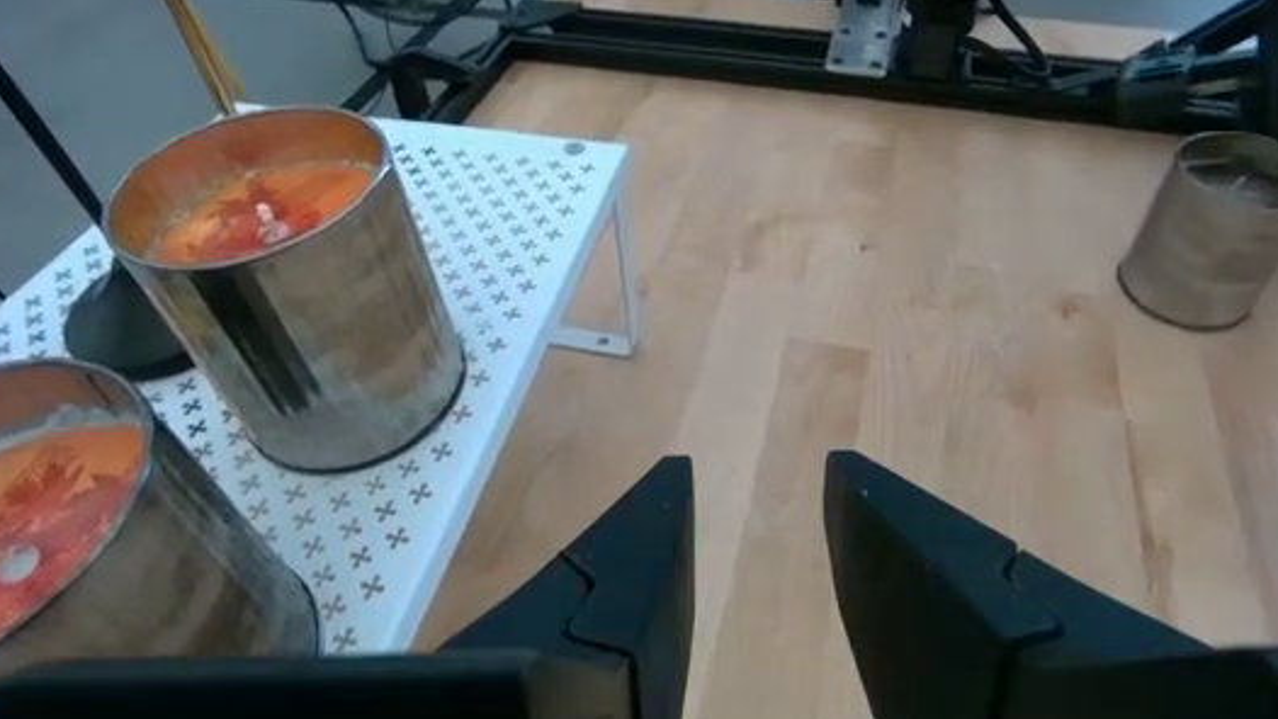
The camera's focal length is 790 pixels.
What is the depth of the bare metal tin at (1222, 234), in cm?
42.6
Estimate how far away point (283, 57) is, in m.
2.463
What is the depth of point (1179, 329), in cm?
47.5
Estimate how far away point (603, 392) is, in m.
0.450
